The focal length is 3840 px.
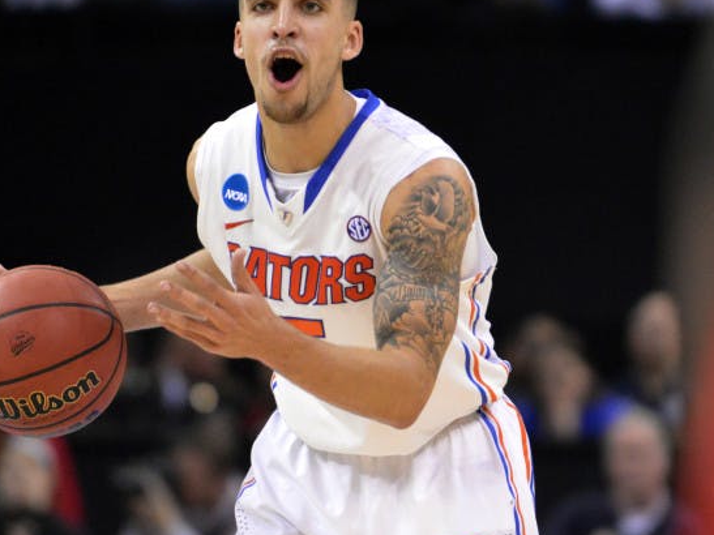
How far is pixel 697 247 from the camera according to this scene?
3.30 m

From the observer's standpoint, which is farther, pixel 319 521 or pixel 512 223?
pixel 512 223

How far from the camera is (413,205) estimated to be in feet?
29.9

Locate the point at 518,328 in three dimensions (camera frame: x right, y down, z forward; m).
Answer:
(0.92, 0.35, 21.94)

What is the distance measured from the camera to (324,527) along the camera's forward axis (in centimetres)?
932

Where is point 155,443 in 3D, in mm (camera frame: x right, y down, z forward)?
(-1019, 890, 19489)

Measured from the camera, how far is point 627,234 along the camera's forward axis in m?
23.1

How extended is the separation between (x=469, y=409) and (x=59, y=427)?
1.04m

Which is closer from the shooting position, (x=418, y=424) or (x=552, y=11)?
(x=418, y=424)

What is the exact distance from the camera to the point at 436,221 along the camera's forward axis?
356 inches

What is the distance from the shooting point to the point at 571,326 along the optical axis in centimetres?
2304

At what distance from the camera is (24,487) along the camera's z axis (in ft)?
59.1

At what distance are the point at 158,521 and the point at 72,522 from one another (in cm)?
46

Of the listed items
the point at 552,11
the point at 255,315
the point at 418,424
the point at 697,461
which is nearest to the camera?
the point at 697,461

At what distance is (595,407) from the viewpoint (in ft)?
65.6

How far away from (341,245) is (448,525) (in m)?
0.77

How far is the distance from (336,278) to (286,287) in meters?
0.14

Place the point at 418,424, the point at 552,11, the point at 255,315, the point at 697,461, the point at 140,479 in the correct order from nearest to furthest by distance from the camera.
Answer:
the point at 697,461
the point at 255,315
the point at 418,424
the point at 140,479
the point at 552,11

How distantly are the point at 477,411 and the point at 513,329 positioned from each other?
1311cm

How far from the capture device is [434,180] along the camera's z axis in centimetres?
925

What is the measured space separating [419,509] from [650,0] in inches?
554

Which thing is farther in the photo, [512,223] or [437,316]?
[512,223]

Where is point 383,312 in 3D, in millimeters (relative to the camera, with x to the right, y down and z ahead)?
(59, 102, 8727)
